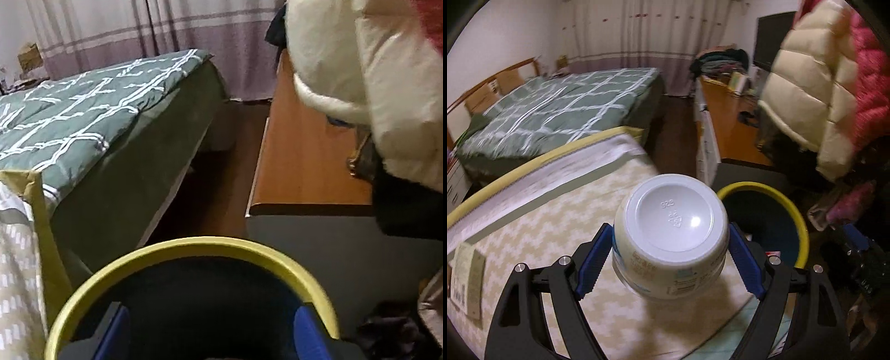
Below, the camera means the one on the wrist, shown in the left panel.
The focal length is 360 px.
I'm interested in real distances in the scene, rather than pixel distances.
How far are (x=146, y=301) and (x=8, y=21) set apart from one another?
12.310 feet

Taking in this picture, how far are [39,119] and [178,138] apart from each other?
2.067 ft

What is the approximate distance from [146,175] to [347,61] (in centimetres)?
101.4

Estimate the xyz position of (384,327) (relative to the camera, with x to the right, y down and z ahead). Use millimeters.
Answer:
(341, 293, 630)

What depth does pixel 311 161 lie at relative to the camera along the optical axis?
737mm

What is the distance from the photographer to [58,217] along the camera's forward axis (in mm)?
783

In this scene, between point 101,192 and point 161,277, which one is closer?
point 161,277

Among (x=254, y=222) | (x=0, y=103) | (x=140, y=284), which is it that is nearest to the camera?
(x=140, y=284)

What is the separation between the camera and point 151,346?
359 millimetres

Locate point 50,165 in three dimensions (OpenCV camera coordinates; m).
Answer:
(-0.469, -0.050, 0.898)

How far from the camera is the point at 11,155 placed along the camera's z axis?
1.078m

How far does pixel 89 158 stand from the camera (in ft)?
3.109

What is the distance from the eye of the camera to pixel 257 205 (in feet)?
2.070

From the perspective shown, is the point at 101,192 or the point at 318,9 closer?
the point at 318,9

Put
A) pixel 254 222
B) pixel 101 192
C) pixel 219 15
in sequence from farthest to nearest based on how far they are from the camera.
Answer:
pixel 219 15
pixel 101 192
pixel 254 222

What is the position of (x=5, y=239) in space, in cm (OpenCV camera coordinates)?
(-23.3, 5.8, 32.9)

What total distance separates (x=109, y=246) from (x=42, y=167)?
29.7 cm

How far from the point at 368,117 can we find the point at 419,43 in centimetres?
10.5

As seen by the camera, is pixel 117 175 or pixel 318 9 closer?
pixel 318 9

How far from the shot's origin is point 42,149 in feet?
3.403

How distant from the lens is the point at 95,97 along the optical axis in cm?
151.1

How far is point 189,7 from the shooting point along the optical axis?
8.970ft

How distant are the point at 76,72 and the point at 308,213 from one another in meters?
3.191
